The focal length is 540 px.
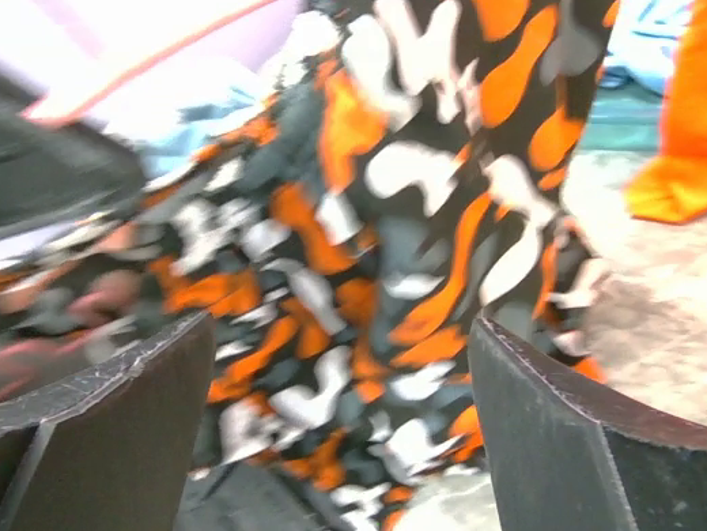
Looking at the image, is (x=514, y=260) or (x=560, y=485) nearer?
(x=560, y=485)

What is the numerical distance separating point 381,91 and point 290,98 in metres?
0.04

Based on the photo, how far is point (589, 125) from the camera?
52.7 centimetres

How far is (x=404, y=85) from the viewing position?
187mm

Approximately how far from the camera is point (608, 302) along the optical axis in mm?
452

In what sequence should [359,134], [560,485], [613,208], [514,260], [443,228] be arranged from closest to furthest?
1. [560,485]
2. [359,134]
3. [443,228]
4. [514,260]
5. [613,208]

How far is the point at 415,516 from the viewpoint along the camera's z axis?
43.7 centimetres

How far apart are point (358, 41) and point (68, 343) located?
191 mm

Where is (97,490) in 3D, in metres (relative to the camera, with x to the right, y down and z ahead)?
(-0.042, 0.037, 0.087)

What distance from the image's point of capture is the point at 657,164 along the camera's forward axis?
0.46 metres

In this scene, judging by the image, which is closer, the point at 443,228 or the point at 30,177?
the point at 30,177

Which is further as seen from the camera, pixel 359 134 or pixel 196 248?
pixel 196 248

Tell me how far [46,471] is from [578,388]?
0.273 ft

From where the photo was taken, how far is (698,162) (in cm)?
43.2

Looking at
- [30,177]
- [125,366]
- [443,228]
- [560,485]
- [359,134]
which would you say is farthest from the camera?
[443,228]

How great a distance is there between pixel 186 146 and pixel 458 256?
0.52 meters

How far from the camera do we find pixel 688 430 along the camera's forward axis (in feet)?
0.23

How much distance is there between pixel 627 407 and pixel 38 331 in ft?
0.81

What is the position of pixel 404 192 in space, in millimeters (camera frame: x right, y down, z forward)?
(20, -28, 208)

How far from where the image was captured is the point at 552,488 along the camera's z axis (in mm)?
86

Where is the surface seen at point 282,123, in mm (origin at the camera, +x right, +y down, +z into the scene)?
(-28, -56, 209)

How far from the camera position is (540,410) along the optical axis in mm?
92

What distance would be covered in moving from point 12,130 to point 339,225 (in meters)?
0.12
